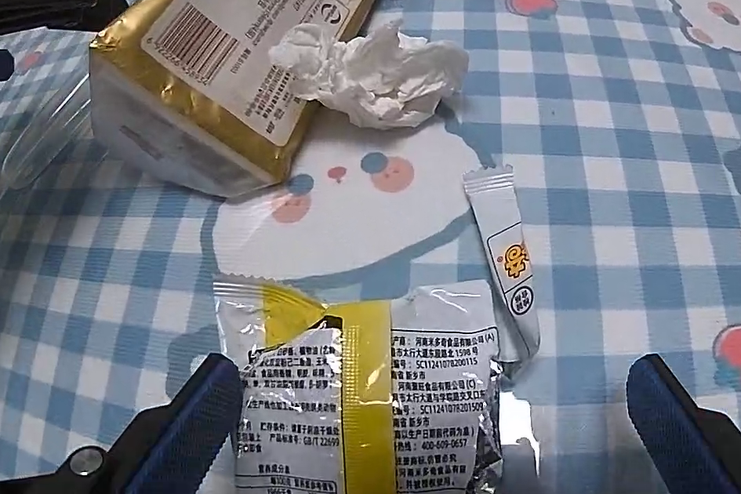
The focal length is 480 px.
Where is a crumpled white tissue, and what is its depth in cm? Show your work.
Location: (380, 74)
Endpoints: (287, 75), (465, 77)
Size in pixels = sqrt((465 - 287)^2 + (77 - 75)^2) = 178 px
Physical size ≈ 6.3 cm
Distance from the camera = focal length * physical size / size in pixels = 480 * 6.3 / 178 = 17.0 cm
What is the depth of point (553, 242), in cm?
15.4
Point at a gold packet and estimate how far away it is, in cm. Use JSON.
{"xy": [239, 31], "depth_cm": 15.1}
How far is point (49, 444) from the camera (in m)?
0.12
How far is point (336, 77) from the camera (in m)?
0.15
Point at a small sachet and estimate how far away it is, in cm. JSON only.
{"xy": [510, 266], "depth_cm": 13.7}
